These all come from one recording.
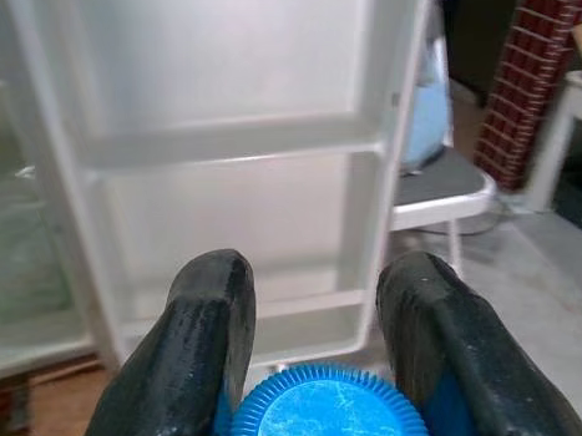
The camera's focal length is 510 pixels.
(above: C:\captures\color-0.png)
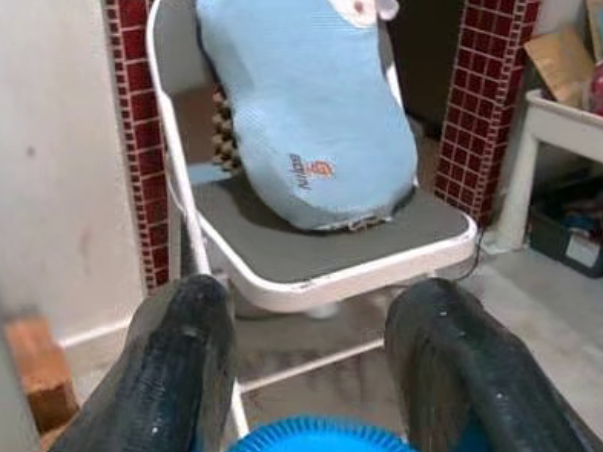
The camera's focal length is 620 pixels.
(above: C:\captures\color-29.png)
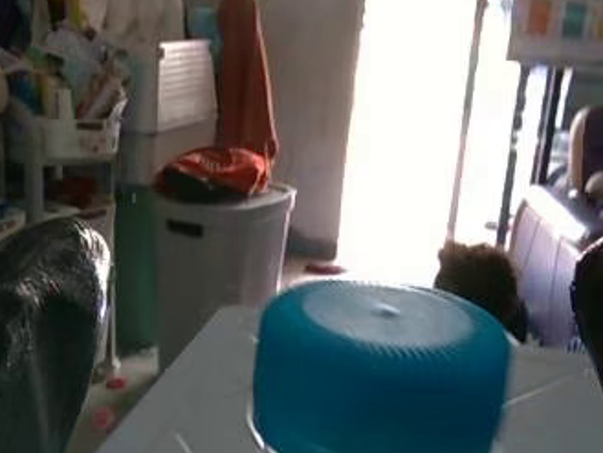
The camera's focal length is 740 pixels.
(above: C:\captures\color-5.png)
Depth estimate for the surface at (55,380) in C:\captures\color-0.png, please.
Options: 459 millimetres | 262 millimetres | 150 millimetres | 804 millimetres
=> 804 millimetres
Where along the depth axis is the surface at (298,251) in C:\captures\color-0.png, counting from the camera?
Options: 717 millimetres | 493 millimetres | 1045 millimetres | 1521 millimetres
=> 717 millimetres
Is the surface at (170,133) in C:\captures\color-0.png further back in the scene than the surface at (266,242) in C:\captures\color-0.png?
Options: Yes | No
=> No
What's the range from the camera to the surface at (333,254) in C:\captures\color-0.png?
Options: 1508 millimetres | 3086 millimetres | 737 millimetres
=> 737 millimetres
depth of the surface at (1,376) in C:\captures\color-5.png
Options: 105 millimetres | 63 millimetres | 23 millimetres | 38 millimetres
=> 63 millimetres
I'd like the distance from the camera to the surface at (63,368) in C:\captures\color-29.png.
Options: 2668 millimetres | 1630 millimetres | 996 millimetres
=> 996 millimetres
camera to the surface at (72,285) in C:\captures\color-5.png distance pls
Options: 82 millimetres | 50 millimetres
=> 82 millimetres
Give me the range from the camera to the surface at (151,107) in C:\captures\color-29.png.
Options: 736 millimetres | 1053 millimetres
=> 1053 millimetres
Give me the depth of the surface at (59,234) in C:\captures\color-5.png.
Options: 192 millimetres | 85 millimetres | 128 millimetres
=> 85 millimetres
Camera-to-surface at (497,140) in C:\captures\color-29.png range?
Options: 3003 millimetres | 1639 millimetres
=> 1639 millimetres
